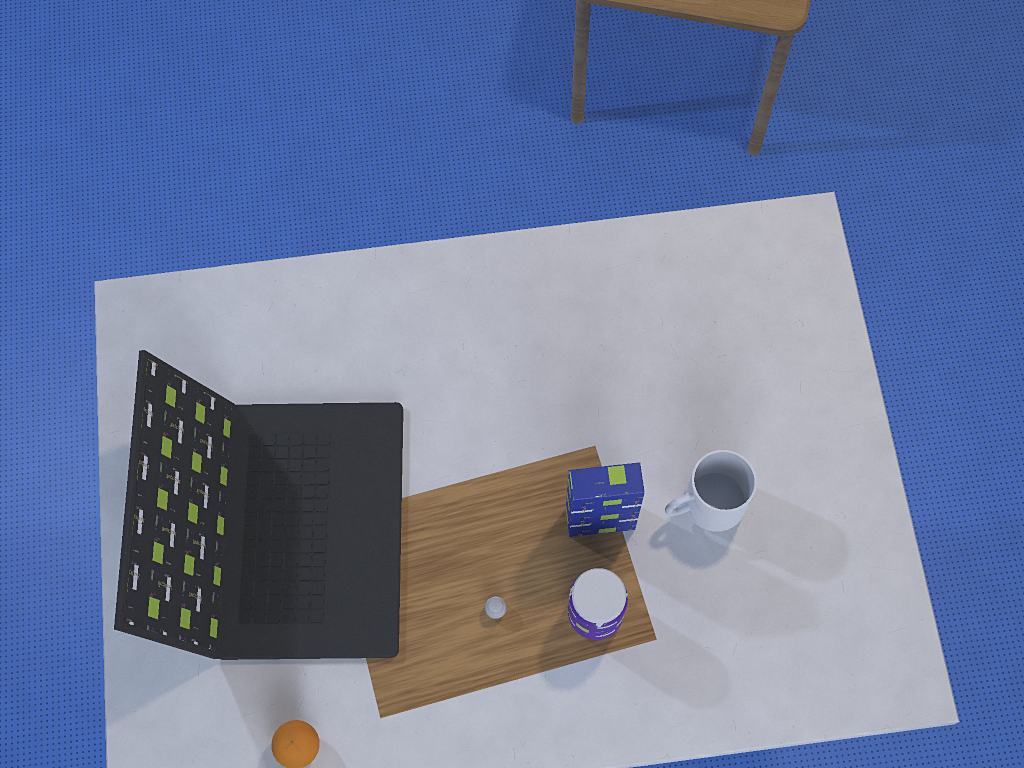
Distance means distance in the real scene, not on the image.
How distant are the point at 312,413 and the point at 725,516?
0.584 meters

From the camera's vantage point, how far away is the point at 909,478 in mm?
2749

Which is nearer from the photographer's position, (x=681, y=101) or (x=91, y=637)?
(x=91, y=637)

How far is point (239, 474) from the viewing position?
1.950 meters

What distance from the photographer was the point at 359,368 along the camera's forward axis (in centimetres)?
201.6

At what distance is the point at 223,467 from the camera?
6.347ft

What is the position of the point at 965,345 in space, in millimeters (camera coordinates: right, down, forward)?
(906, -77, 2846)

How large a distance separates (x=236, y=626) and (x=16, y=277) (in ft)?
4.445

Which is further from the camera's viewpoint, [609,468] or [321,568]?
[321,568]

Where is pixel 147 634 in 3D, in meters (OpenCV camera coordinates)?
(-0.441, 0.303, 1.722)

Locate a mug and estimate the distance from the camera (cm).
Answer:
[718, 489], 194.0 cm

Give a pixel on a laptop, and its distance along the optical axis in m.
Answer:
[260,524], 1.923 m

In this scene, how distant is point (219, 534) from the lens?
1902 mm

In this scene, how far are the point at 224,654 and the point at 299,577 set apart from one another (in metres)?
0.138

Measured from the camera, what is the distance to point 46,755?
101.84 inches

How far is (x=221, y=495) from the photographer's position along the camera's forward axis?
6.299 feet

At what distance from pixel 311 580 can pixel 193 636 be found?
0.565ft

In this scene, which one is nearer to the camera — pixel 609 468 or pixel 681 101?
pixel 609 468

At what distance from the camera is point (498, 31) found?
3.127m
